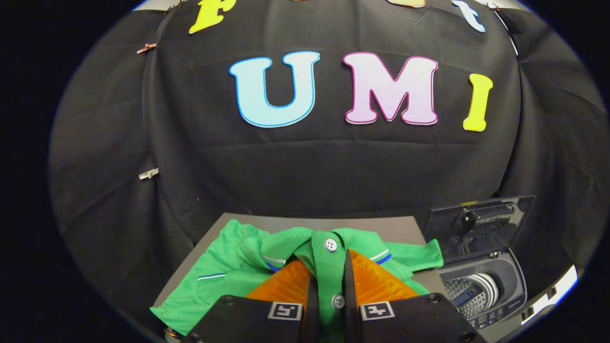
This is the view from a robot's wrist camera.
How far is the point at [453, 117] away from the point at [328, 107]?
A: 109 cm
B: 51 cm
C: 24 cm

B

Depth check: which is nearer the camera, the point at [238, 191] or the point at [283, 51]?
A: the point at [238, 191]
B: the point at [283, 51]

B

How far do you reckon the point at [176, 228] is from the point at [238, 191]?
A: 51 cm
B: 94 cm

A

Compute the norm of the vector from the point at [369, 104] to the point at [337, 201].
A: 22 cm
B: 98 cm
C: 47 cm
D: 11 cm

C

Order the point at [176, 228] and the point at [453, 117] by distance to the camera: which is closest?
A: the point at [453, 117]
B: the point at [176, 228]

A

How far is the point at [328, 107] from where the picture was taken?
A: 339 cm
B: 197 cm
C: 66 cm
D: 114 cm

C

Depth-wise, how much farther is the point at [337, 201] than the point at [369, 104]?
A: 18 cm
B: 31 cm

A

